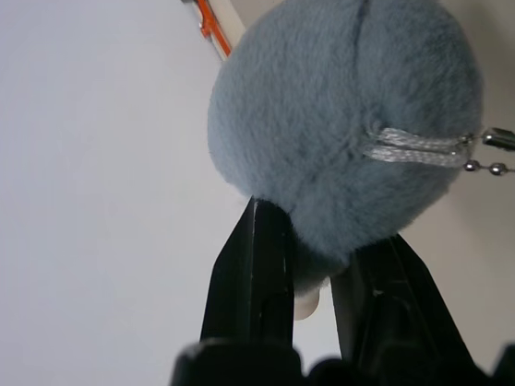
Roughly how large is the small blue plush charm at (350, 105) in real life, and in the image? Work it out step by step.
Physical size ≈ 5.4 cm
Edges: (233, 184), (461, 32)
Apparent size = √((461 - 233)² + (184 - 32)²) = 274 px
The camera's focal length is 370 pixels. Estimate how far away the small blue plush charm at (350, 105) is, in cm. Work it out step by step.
Depth = focal length · physical size / apparent size = 370 · 5.4 / 274 = 7.3 cm
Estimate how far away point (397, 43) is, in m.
0.064
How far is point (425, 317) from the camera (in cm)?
6.2
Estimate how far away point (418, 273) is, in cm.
6.5
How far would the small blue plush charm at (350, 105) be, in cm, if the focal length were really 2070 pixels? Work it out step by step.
Depth = focal length · physical size / apparent size = 2070 · 5.4 / 274 = 40.8 cm
